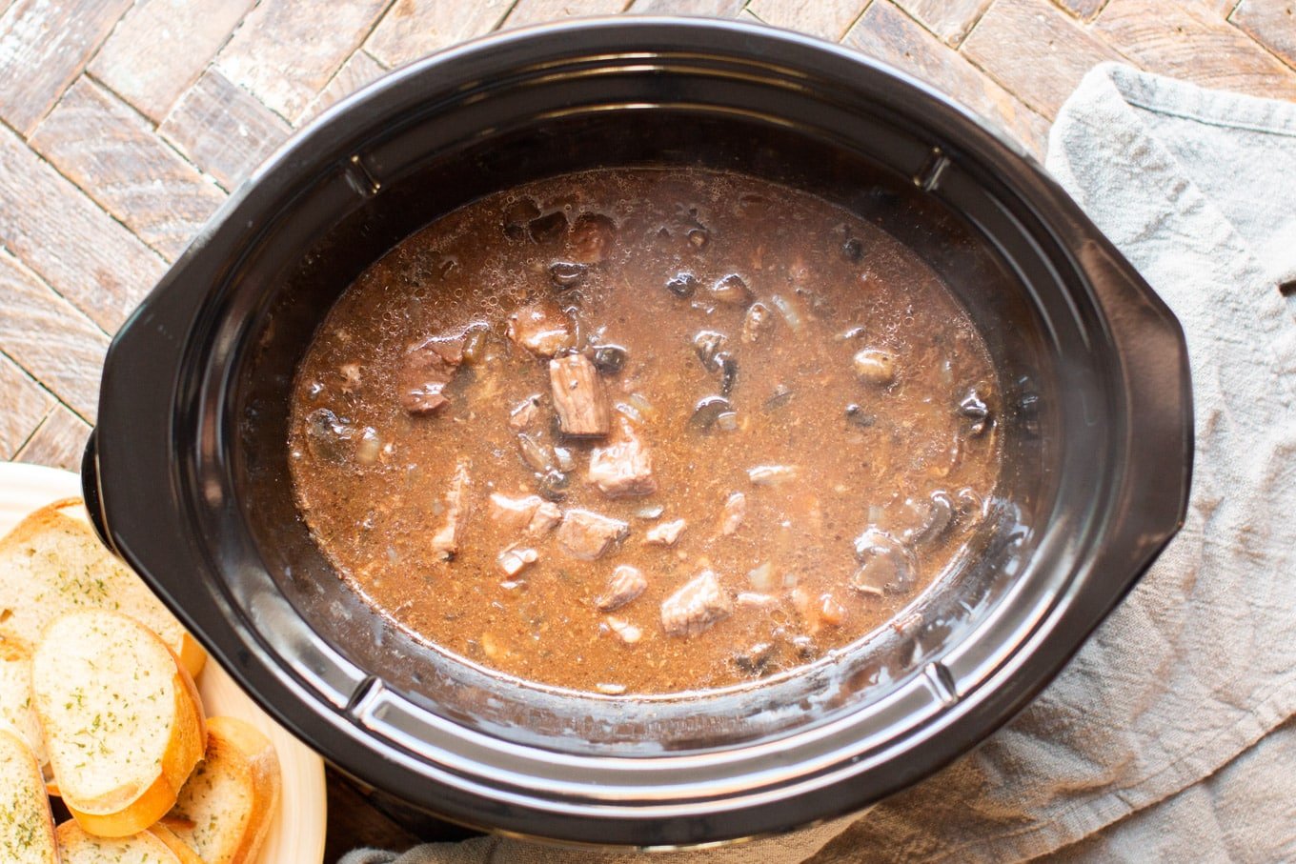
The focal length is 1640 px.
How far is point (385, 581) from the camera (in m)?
0.62
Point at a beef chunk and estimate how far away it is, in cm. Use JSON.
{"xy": [454, 514], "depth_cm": 61.3}
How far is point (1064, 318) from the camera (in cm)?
55.4
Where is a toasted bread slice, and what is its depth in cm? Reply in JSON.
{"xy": [114, 719], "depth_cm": 62.1}
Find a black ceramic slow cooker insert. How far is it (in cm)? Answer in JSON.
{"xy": [644, 749], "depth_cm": 58.1}
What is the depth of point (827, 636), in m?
0.61
